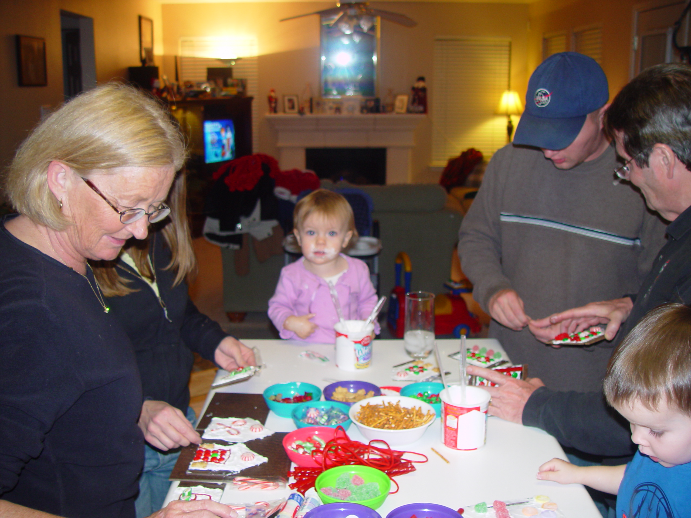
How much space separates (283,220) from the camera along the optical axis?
4211 mm

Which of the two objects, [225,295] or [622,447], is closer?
[622,447]

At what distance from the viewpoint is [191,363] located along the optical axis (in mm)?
1663

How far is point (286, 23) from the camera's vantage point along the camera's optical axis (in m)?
8.03

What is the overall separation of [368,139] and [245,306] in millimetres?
4437

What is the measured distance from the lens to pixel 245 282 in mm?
4340

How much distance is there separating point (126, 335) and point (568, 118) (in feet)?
4.18

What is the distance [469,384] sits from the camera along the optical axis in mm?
1439

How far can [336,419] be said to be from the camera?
1268mm

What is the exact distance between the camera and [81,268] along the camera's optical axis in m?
1.11

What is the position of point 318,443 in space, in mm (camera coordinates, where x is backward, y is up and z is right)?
(-1171, -381, -57)

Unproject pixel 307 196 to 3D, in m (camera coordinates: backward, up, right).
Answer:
(-2.09, 0.23, -0.14)

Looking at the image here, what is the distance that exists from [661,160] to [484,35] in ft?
25.4

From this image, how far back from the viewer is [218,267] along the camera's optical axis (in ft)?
19.3

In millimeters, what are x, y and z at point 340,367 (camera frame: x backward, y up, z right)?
(-1615, -311, -14)

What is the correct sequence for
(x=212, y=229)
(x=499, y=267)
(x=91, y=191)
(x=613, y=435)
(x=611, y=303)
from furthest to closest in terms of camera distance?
(x=212, y=229) > (x=499, y=267) > (x=611, y=303) > (x=613, y=435) > (x=91, y=191)

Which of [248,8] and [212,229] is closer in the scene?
[212,229]

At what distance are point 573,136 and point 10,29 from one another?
4468mm

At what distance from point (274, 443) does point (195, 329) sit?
557 mm

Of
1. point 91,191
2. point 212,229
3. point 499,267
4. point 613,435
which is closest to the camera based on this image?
point 91,191

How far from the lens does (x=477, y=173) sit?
7.28m

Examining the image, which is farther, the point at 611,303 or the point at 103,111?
the point at 611,303

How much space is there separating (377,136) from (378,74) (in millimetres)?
886
